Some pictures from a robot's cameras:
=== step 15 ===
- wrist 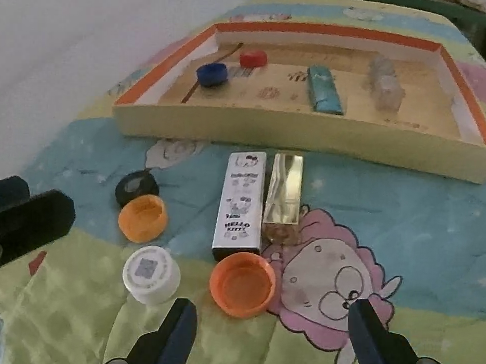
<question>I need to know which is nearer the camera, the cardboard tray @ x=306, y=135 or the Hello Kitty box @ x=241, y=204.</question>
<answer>the Hello Kitty box</answer>
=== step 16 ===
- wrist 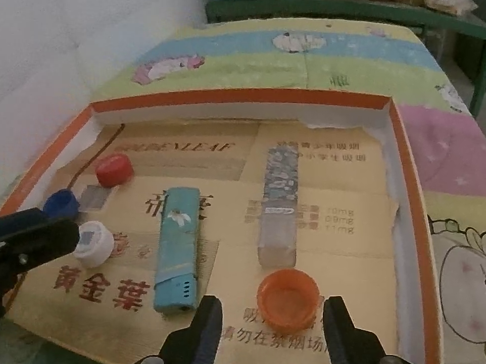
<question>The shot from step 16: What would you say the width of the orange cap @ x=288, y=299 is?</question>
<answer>31 millimeters</answer>
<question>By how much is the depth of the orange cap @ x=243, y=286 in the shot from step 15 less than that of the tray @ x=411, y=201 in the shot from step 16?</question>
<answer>24 millimeters</answer>
